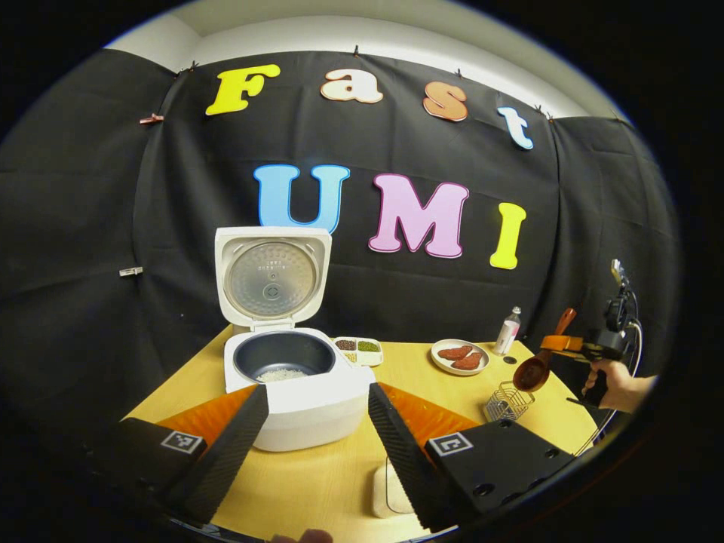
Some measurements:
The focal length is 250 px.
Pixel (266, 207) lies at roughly 72.5 centimetres from the camera.
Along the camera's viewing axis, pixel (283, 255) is 44.9 centimetres out.
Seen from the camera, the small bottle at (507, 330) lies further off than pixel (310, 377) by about 38.8 centimetres.
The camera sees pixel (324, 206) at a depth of 75.4 centimetres.
